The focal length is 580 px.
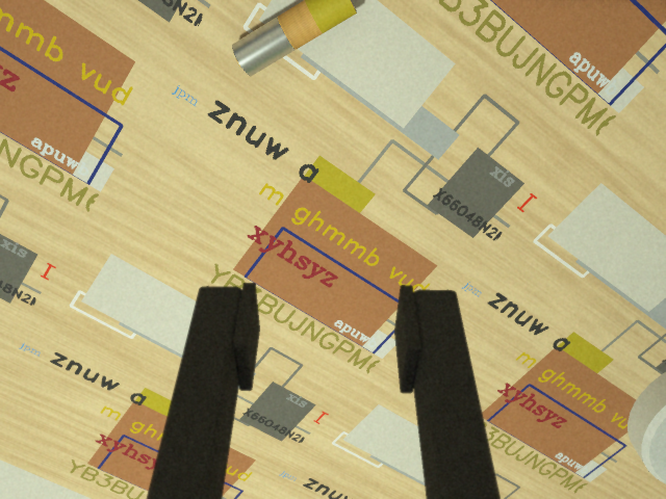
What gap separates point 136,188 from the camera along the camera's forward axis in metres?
0.27

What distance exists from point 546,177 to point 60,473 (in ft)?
1.08

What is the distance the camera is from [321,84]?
24.9 cm

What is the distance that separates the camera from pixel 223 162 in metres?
0.27

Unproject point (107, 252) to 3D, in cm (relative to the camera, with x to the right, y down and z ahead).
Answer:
(-11.1, 0.1, 28.5)

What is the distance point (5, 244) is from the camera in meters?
0.28

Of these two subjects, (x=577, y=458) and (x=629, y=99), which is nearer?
(x=629, y=99)

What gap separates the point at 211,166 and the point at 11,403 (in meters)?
0.19

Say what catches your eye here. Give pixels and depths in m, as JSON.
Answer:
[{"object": "battery", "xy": [289, 32], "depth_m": 0.225}]

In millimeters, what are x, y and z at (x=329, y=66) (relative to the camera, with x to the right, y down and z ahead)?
(-2, -78, 245)

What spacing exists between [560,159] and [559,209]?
0.083 feet

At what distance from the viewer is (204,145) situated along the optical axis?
26.1 centimetres

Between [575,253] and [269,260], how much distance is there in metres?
0.15

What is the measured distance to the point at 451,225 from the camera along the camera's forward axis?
28.1 centimetres

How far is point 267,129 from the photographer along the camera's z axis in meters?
0.26

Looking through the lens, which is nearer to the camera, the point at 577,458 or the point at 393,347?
the point at 393,347

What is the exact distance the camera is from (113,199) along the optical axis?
0.27m

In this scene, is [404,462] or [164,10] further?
[404,462]
